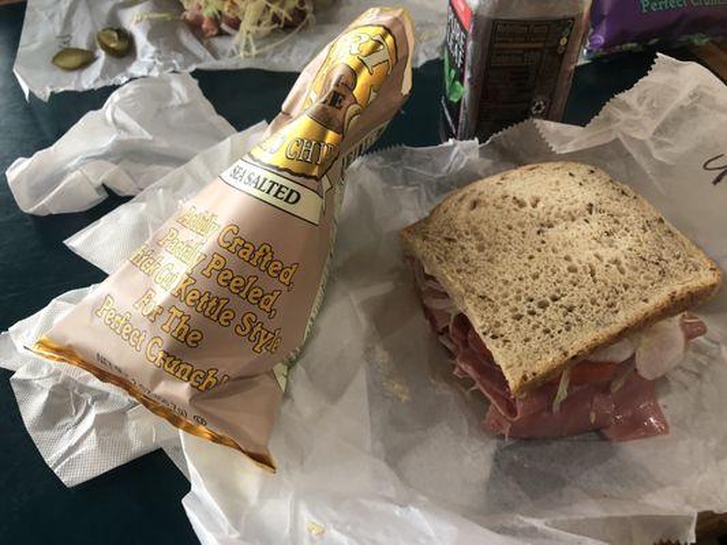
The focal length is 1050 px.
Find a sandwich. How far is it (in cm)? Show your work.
Location: (559, 299)
Opposite edges: (434, 209), (666, 372)
Size in pixels = √((666 - 434)² + (372 - 209)²) = 284 px
Real size ≈ 11.9 cm
Distance from the camera = focal length × real size / size in pixels = 1050 × 11.9 / 284 = 44.0 cm
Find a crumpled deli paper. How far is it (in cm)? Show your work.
Location: (120, 147)
Opposite edges: (14, 196), (208, 101)
Size in pixels = √((208 - 14)² + (196 - 101)²) = 216 px
Real size ≈ 11.1 cm
Distance from the camera = focal length × real size / size in pixels = 1050 × 11.1 / 216 = 54.0 cm
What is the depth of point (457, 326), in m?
0.450
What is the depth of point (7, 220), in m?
0.522
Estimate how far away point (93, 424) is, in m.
0.429
